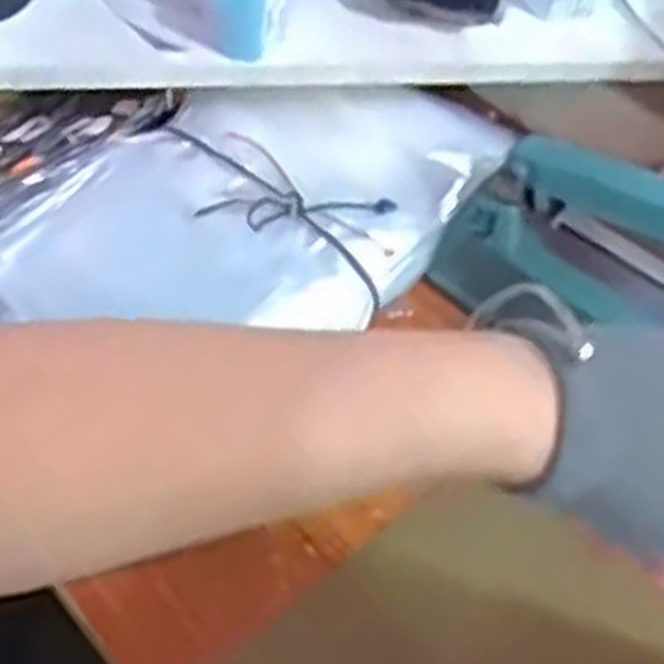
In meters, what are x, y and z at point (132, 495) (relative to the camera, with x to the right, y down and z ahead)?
(-0.051, 0.042, 0.253)

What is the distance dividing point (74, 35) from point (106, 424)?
460mm

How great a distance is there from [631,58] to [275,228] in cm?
27.1

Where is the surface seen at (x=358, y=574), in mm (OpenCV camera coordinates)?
(15, 146, 612)

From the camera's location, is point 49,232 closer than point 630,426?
No

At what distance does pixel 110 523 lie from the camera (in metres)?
0.26

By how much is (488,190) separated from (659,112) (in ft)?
0.51

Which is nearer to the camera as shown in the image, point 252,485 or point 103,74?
point 252,485

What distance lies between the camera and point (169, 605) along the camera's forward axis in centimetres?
56.3

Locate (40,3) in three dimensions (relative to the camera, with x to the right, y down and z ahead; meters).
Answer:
(-0.194, -0.218, 0.646)

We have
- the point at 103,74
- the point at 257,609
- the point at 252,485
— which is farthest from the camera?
the point at 103,74

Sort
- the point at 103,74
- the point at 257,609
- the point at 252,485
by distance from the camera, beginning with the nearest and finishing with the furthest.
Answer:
the point at 252,485 → the point at 257,609 → the point at 103,74

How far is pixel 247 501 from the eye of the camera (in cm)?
26.4

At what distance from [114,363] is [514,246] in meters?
0.42

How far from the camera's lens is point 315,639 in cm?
60.9

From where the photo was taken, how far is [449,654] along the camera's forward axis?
0.61 meters

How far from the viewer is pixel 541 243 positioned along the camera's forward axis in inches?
25.08

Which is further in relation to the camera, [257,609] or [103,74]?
[103,74]

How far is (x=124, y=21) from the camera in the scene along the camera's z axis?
639 millimetres

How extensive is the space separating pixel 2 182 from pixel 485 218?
314 mm

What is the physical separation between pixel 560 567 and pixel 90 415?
42.0cm

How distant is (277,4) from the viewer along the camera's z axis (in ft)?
2.04

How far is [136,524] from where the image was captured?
0.26m
